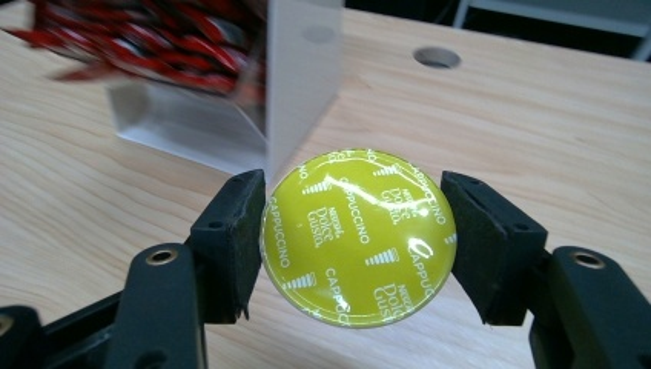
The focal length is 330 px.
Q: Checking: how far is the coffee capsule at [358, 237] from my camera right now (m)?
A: approximately 0.082 m
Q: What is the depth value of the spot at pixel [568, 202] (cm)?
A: approximately 22.1 cm
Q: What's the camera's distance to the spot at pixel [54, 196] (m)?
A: approximately 0.218 m
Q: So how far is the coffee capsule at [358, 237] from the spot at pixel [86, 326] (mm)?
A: approximately 59 mm
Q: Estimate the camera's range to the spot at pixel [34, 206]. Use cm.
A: approximately 21.2 cm
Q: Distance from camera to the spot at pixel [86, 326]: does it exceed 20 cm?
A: no
